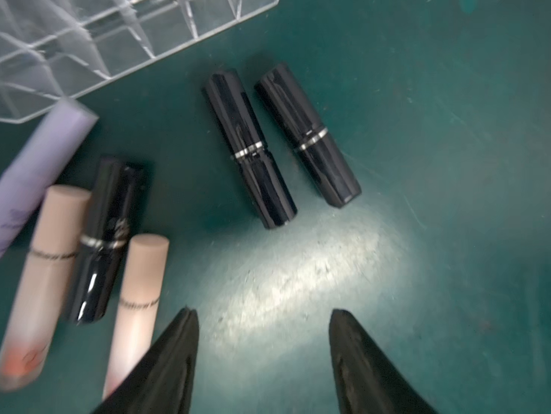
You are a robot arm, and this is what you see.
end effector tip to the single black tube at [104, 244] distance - 8cm
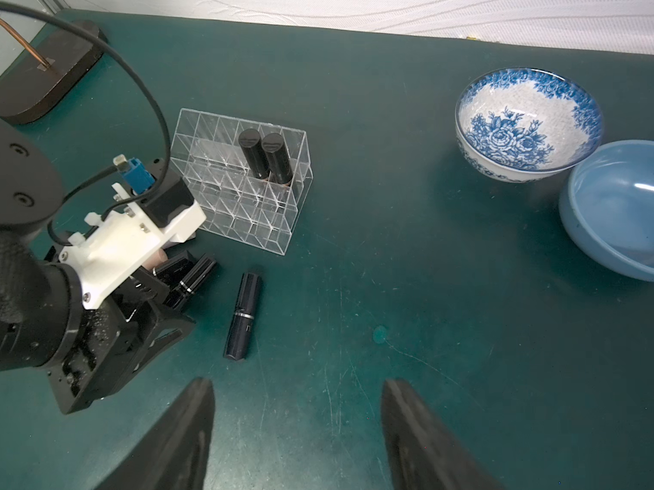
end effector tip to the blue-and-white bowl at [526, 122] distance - 36cm
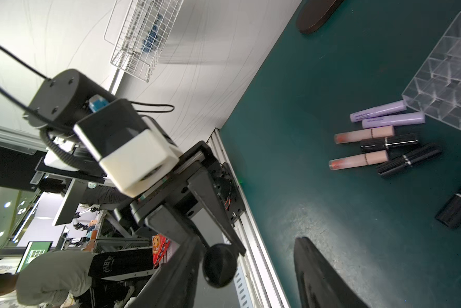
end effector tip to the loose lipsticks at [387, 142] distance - 31cm
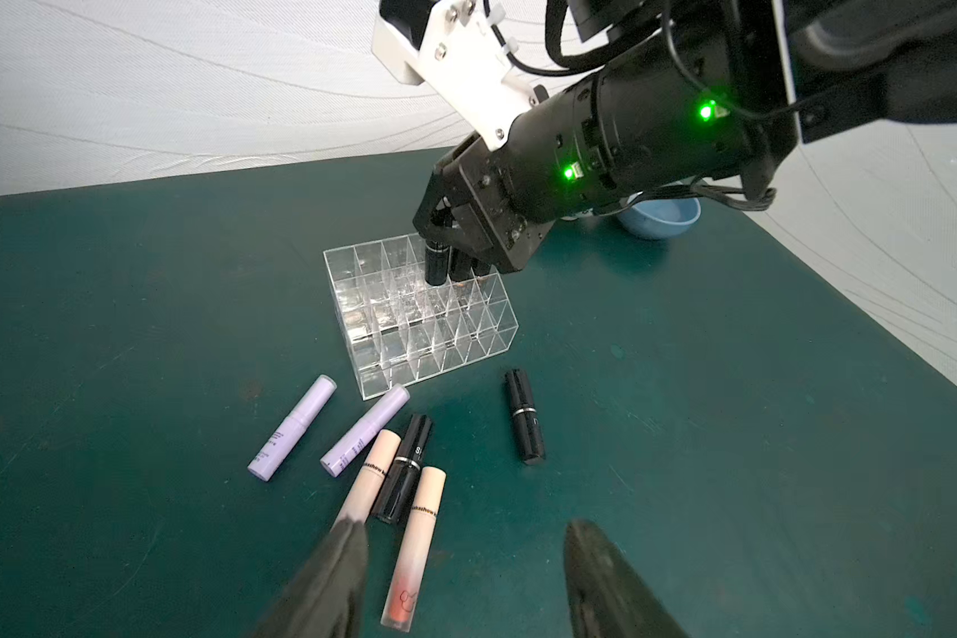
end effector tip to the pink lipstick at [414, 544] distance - 18cm
